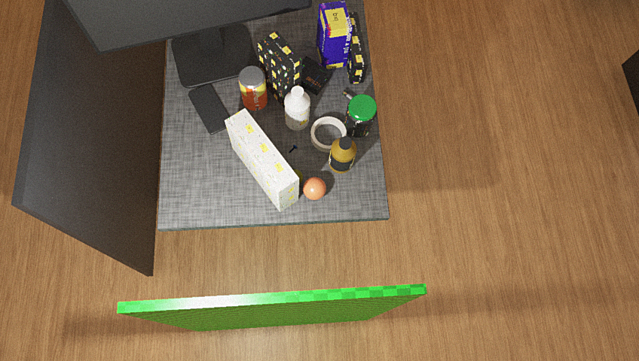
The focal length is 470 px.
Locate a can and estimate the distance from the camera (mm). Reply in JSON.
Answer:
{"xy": [253, 87], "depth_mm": 1147}

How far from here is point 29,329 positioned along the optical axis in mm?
1609

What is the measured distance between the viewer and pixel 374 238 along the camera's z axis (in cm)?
178.6

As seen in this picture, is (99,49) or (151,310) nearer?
(151,310)

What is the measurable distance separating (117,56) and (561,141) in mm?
1739

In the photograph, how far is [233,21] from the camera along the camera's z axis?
119.8cm

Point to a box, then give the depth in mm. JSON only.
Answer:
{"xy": [279, 65], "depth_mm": 1104}

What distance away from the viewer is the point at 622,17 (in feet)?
7.296

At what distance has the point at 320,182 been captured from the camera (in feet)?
3.748

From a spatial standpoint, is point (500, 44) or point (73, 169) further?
point (500, 44)

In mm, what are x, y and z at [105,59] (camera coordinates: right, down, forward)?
(-605, -343, 1320)

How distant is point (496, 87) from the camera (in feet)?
6.727

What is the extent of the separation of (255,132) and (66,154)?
1.410 ft

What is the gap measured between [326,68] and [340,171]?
316mm

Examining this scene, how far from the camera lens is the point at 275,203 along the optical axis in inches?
45.04

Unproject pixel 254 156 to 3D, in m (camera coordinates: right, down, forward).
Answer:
(-0.145, -0.053, 1.043)

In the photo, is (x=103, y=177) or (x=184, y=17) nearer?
(x=184, y=17)

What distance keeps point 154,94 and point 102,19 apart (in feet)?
2.529

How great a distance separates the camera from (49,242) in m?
1.715
